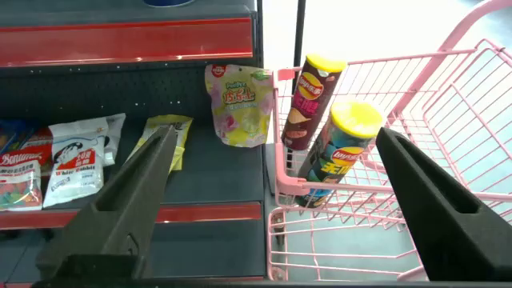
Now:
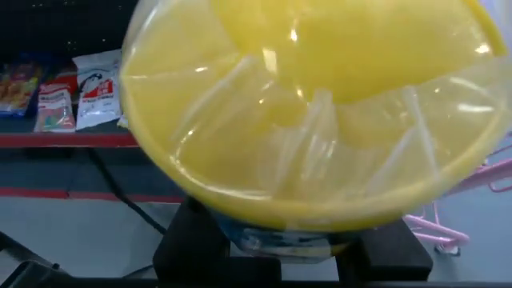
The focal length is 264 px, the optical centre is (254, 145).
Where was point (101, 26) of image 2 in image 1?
[86, 93]
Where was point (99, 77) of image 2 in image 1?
[79, 146]
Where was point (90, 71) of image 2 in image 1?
[68, 140]
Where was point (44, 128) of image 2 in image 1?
[1, 207]
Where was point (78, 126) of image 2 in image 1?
[46, 203]
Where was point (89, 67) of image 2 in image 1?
[67, 136]
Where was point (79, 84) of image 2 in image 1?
[54, 154]
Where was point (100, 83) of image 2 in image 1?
[79, 153]
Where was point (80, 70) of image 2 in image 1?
[56, 138]
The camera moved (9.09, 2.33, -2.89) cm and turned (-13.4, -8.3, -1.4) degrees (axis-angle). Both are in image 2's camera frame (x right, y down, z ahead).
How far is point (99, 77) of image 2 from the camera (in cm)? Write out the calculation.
In image 1: (79, 146)
Lens distortion: small
With the camera's turn undone = (79, 146) rotated by (13.4, 8.3, 1.4) degrees = (127, 82)
Parallax in x = 127 - 99 = 28 px
Pixels from centre = 127 - 254 = -127 px
Depth = (focal length * move right - pixels from centre * move ahead) / parallax = (264 * 9.09 - (-127) * (-2.89)) / 28 = (2399.76 - 367.03) / 28 = 2032.73 / 28 = 72.6 cm
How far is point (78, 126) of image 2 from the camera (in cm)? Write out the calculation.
In image 1: (46, 203)
Lens distortion: small
With the camera's turn undone = (46, 203) rotated by (13.4, 8.3, 1.4) degrees = (105, 134)
Parallax in x = 105 - 78 = 27 px
Pixels from centre = 105 - 254 = -149 px
Depth = (focal length * move right - pixels from centre * move ahead) / parallax = (264 * 9.09 - (-149) * (-2.89)) / 27 = (2399.76 - 430.61) / 27 = 1969.15 / 27 = 72.9 cm
